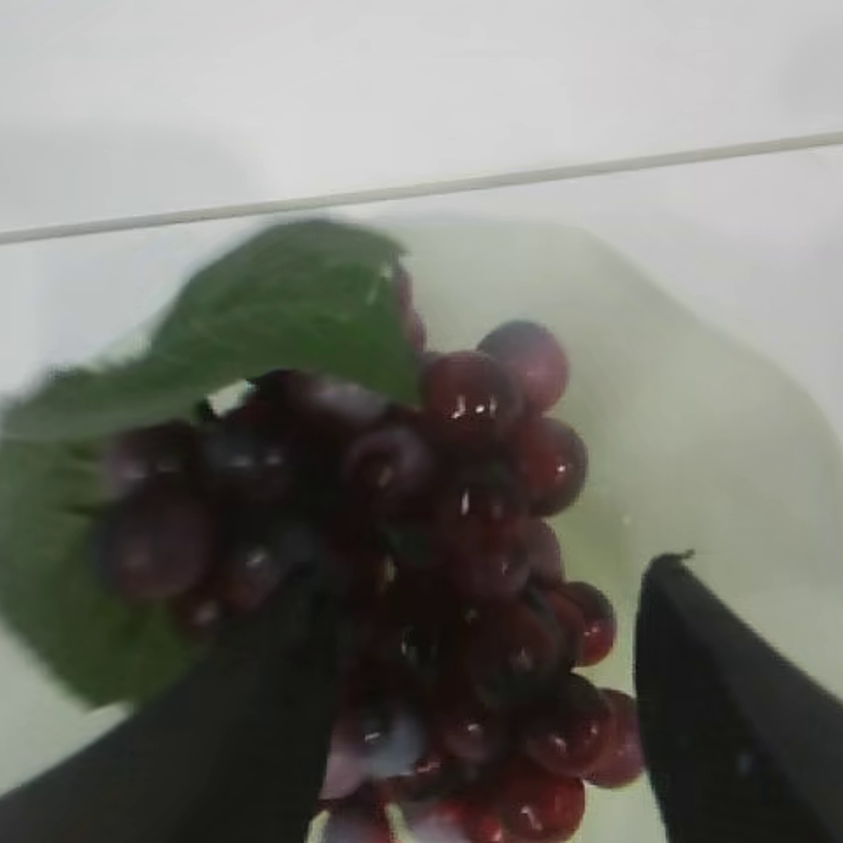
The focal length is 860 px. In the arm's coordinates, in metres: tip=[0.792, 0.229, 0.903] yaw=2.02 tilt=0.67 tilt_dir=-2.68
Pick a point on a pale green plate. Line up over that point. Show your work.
Pale green plate: at (752, 457)
Going straight down, the gripper lands at: (484, 641)
Error right in the picture ≈ 0.079 m
Error up in the picture ≈ 0.054 m
Picture right, in the arm's axes = (cos(yaw), sin(yaw)) = (cos(2.02), sin(2.02)) = (-0.434, 0.901)
Picture up, in the arm's axes = (-sin(yaw), cos(yaw)) = (-0.901, -0.434)
Move = error right × picture right + error up × picture up = 0.079 × (-0.434, 0.901) + 0.054 × (-0.901, -0.434) = (-0.083, 0.048) m
Target = tip + move = (0.792, 0.229) + (-0.083, 0.048) = (0.709, 0.277) m
Distance to move = √((-0.083)² + 0.048²) = 0.096 m
Lined up before moving (within 0.02 m)? 0.096 ≥ 0.02, so no
